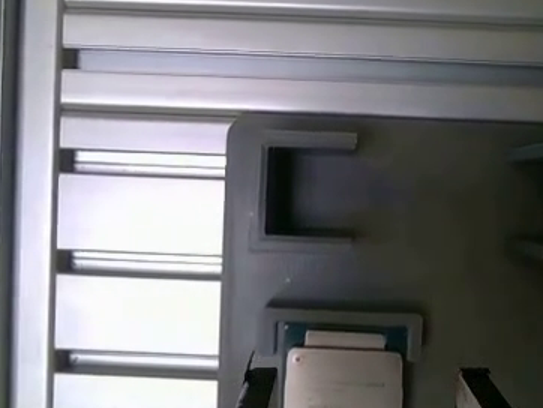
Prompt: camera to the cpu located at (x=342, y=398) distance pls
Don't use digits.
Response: Two hundred nine millimetres

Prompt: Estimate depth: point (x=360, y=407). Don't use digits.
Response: Two hundred nine millimetres

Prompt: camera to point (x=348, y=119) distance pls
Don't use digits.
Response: Two hundred twenty-five millimetres

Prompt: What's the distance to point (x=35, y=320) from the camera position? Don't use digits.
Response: Two hundred forty-one millimetres

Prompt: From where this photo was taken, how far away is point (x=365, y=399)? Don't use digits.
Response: Two hundred nine millimetres

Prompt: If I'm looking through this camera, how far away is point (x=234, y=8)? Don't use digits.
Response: Two hundred thirty-one millimetres

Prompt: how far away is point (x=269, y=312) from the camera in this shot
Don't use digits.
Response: Two hundred fifteen millimetres

